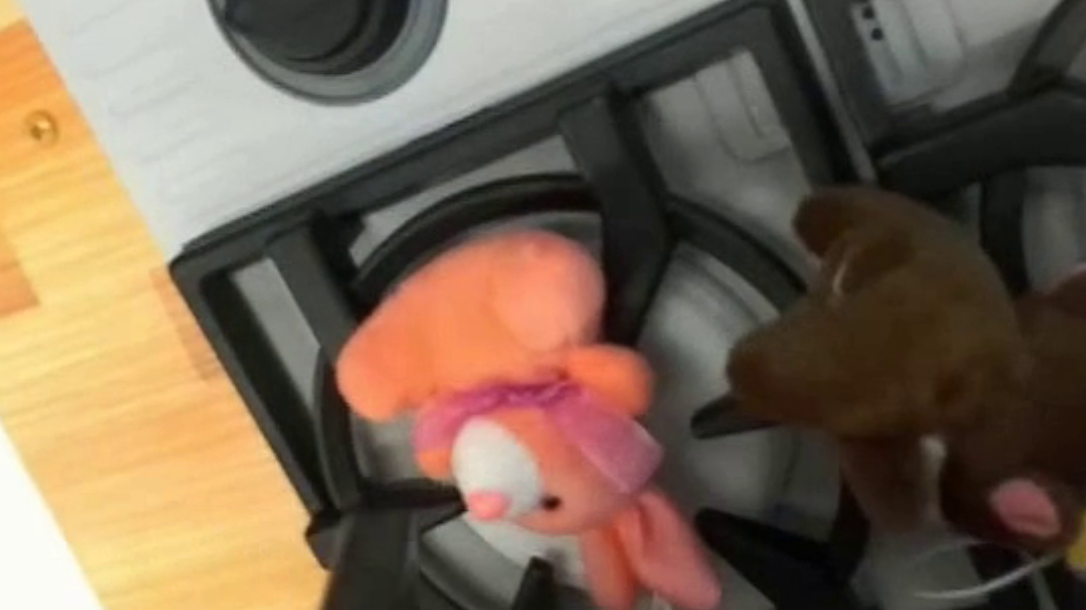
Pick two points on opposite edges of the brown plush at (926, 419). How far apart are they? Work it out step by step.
True span ≈ 4.8 cm
Opposite edges: (890, 533), (980, 249)
Apparent span = √((980 − 890)² + (533 − 249)²) = 298 px
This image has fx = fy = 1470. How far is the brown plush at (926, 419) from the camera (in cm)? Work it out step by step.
Depth = focal length × true span ÷ apparent span = 1470 × 4.8 ÷ 298 = 23.7 cm
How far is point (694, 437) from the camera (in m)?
0.281
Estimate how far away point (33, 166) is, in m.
0.336
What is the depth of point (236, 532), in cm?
36.5
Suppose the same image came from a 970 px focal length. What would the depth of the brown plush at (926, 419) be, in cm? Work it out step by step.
Depth = focal length × true span ÷ apparent span = 970 × 4.8 ÷ 298 = 15.6 cm
